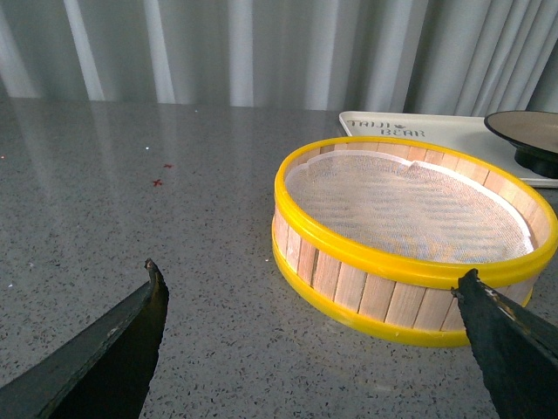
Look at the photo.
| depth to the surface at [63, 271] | 27.8 cm. |
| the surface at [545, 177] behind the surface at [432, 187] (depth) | 11.7 cm. |
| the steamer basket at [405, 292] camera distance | 20.9 cm. |
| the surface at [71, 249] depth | 30.2 cm. |
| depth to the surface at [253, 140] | 55.2 cm. |
